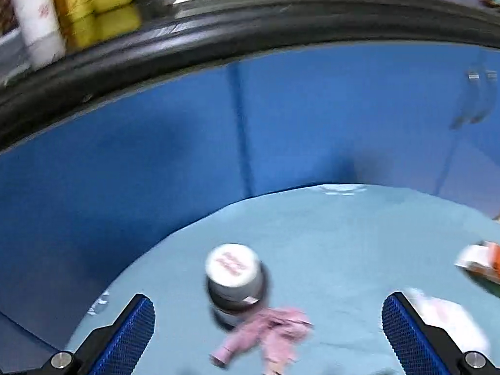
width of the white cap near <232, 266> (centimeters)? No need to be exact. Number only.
3

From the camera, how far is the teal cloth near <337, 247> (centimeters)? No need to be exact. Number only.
27

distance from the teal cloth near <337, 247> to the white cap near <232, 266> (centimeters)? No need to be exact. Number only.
12

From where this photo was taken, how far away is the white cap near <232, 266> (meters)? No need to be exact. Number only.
0.18

